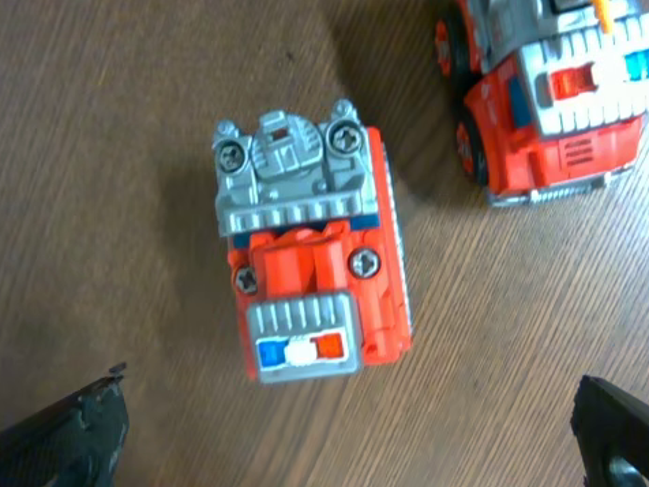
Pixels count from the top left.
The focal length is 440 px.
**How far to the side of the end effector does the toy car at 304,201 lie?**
left 1.1 cm

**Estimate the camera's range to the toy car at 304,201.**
14.6 cm

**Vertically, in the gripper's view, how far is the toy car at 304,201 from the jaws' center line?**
up 2.3 cm

